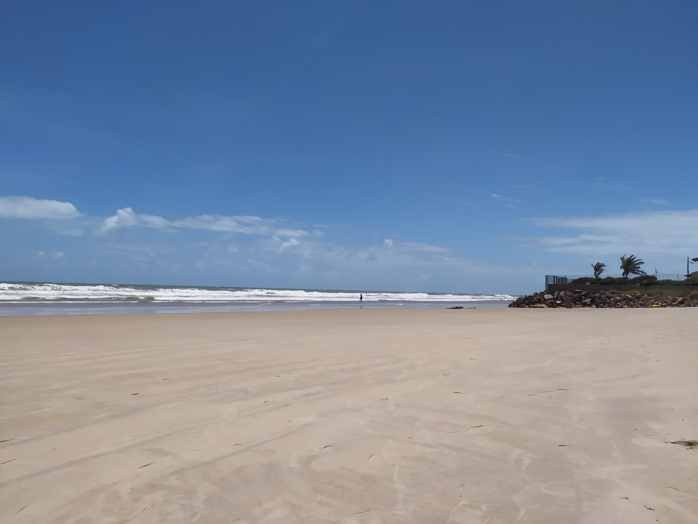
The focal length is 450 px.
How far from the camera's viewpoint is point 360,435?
2988 millimetres

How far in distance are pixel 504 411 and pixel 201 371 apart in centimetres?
330

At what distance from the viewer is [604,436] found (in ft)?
9.62

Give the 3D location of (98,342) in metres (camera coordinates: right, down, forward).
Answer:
(-4.35, 1.40, 7.79)

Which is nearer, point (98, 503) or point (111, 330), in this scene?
point (98, 503)

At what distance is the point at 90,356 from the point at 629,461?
622cm

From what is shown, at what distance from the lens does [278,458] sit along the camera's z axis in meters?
2.62

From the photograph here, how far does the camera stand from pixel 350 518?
199 cm

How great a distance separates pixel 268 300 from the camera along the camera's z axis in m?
40.9

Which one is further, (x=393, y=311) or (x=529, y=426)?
(x=393, y=311)

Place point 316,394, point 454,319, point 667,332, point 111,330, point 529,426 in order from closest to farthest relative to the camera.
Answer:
1. point 529,426
2. point 316,394
3. point 667,332
4. point 111,330
5. point 454,319

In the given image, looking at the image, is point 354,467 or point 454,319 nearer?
point 354,467

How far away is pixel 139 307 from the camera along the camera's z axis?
2427 cm

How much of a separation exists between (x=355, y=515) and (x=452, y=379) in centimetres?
278

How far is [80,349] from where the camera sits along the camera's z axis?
22.4 feet

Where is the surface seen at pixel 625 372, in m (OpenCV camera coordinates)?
(2.94, 1.17, 4.76)

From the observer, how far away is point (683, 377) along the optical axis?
441 cm

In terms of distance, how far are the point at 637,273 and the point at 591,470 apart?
159ft

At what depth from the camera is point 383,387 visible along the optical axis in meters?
4.30

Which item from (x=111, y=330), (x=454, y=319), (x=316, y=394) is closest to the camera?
(x=316, y=394)

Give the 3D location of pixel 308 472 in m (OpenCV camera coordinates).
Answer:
(-0.22, 1.14, 2.44)

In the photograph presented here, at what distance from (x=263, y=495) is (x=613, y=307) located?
1157 inches

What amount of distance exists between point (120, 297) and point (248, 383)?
35.0 m
